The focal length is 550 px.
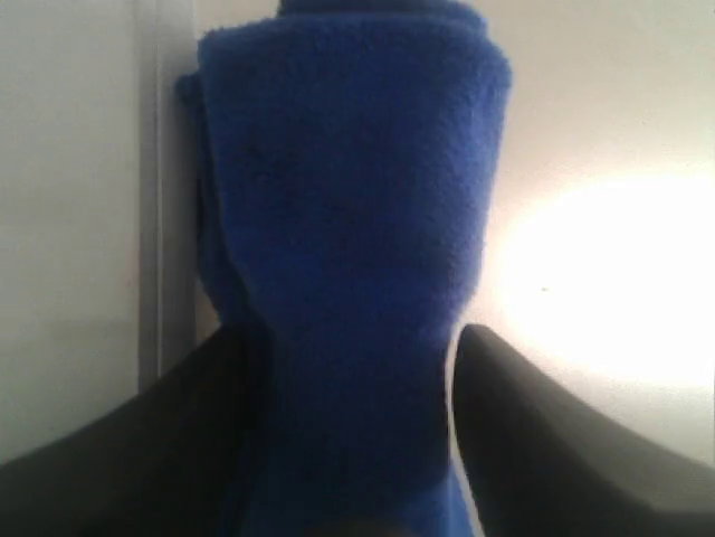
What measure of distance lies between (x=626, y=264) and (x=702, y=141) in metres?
0.188

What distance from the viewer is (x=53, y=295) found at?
0.119 metres

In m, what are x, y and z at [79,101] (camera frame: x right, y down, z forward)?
(-0.062, -0.032, 0.124)

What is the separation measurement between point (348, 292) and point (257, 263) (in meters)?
0.018

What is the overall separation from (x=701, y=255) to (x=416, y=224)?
41.0cm

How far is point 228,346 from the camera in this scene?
110 mm

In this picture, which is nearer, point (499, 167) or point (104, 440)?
point (104, 440)

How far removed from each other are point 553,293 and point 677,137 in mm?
217

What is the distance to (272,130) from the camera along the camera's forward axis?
0.097 m

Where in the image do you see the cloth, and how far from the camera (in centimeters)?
(352, 224), 9.9 centimeters

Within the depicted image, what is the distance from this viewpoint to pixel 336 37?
0.093 meters

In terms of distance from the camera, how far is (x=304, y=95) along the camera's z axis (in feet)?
0.311

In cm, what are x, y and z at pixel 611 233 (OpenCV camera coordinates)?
(14.6, -0.6, 31.5)

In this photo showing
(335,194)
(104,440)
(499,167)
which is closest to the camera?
(104,440)

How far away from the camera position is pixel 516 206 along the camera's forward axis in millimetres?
248

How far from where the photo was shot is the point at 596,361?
29.3 cm

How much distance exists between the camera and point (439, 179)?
0.321ft

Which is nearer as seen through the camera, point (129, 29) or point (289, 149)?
point (289, 149)
